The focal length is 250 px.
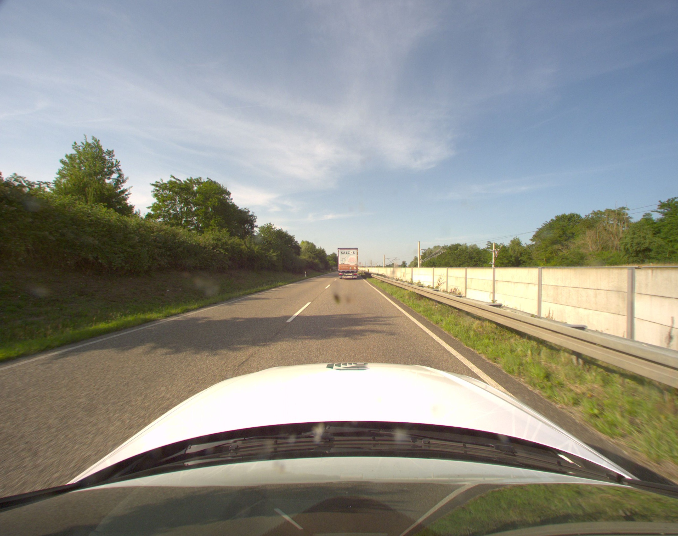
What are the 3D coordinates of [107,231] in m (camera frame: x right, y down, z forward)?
(-11.99, -1.76, 12.90)

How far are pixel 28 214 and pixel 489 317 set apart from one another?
16.4 meters

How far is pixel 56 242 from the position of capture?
10.4 m

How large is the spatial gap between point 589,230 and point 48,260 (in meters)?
90.9

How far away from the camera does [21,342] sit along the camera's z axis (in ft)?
17.8

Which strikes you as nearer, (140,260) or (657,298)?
(657,298)

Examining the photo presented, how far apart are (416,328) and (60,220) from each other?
15750mm

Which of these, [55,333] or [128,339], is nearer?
[128,339]

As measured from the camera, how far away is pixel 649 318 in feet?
32.0

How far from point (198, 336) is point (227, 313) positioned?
3.07 meters

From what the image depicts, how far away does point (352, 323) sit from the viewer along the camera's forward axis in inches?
279

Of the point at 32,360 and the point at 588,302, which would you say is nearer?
the point at 32,360

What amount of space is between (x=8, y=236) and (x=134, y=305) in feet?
14.5

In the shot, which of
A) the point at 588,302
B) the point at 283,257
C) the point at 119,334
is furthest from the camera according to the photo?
the point at 283,257

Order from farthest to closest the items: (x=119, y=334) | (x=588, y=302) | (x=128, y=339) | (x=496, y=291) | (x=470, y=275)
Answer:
(x=470, y=275) → (x=496, y=291) → (x=588, y=302) → (x=119, y=334) → (x=128, y=339)

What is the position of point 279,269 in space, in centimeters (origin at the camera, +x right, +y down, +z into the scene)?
(-921, 50, 3615)

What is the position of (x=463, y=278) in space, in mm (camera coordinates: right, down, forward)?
(12514, 1200, 26453)

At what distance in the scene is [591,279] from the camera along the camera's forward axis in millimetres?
12515

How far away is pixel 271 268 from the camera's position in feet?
117

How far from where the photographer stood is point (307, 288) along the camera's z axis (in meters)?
19.7

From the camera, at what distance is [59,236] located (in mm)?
10373

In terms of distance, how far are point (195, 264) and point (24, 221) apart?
10.2 metres

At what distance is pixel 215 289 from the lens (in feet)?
55.3
